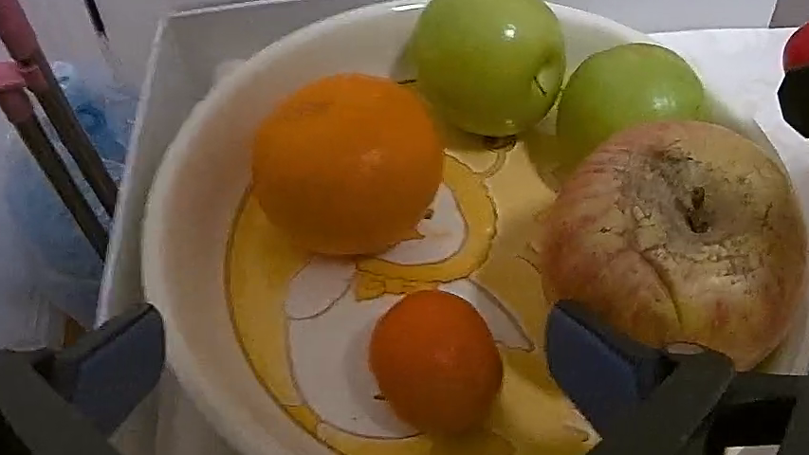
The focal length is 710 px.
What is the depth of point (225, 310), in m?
0.202
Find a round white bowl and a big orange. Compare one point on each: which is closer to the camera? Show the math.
Round white bowl: pixel (204, 169), depth ~ 22.0 cm
Big orange: pixel (352, 152), depth ~ 19.6 cm
Depths: 19.6 < 22.0
Closer to the camera: big orange
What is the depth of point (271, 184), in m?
0.200
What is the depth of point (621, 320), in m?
0.145
